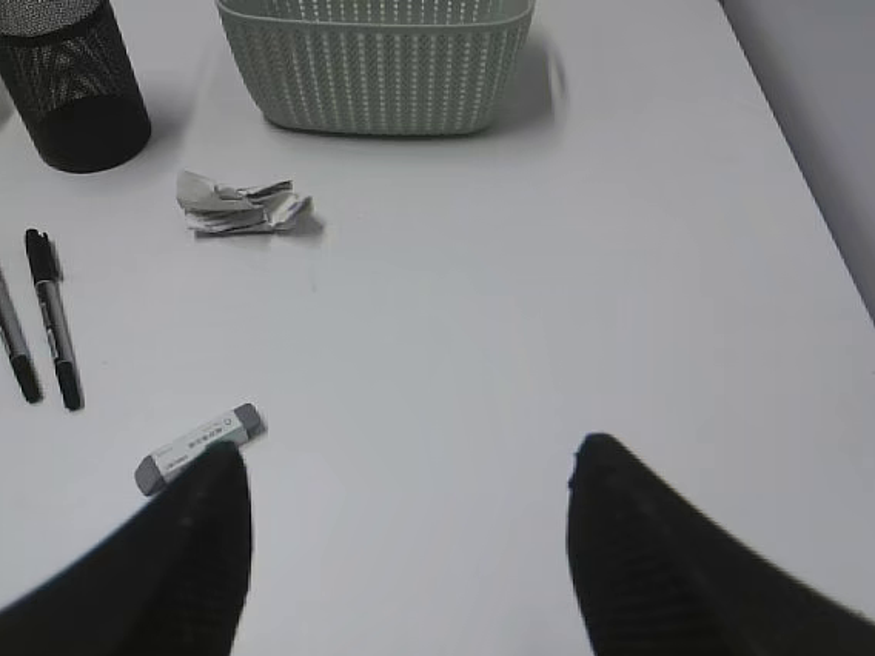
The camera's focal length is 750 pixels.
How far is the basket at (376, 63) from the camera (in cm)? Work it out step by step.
Actual size ≈ 17.5 cm
Edge pixels: (239, 68), (513, 68)
Size in pixels = 513 − 239 = 274 px
Distance = focal length × actual size ÷ size in pixels = 750 × 17.5 ÷ 274 = 47.9 cm
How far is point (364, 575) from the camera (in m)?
0.339
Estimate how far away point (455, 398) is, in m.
0.394
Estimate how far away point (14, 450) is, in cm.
37.6
